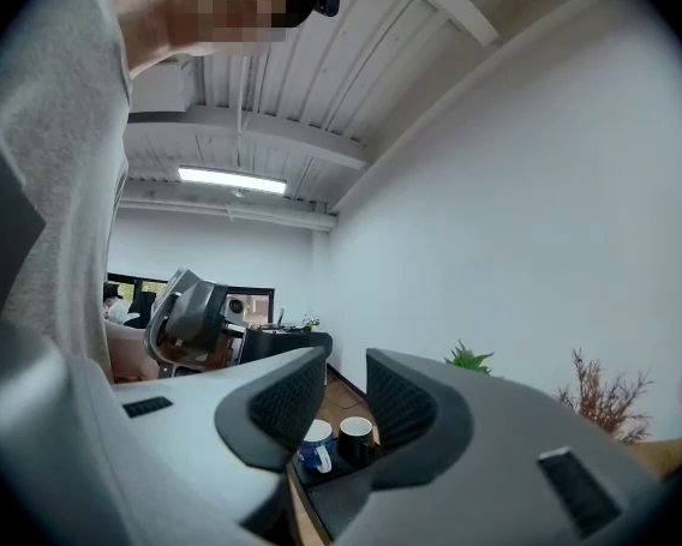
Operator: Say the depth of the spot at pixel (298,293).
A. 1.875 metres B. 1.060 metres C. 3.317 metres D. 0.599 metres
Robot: C. 3.317 metres
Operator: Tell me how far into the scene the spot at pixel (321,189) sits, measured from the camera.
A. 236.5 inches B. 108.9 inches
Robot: B. 108.9 inches
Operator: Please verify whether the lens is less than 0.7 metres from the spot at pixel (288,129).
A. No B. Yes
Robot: A. No
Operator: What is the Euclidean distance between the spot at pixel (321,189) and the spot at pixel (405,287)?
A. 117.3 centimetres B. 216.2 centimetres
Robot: B. 216.2 centimetres
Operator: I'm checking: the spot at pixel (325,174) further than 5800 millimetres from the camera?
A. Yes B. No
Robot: B. No
